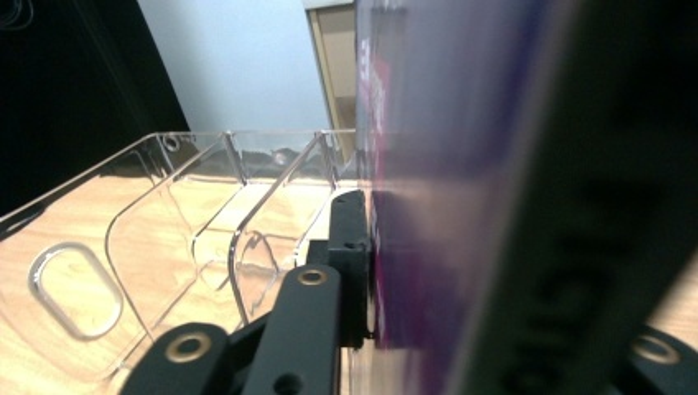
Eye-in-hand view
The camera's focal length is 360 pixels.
How much distance separates the camera from the spot at (277,41)? Round it.
5 feet

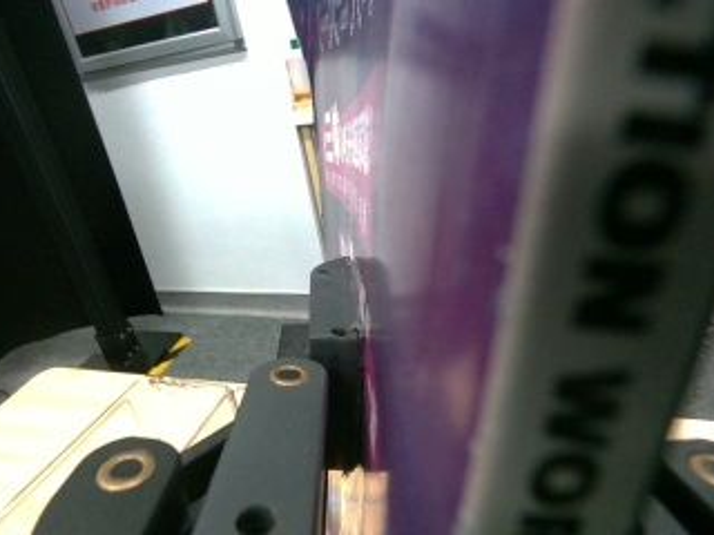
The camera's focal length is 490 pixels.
How much distance separates the camera from the spot at (41,346)? Round it.
6 feet

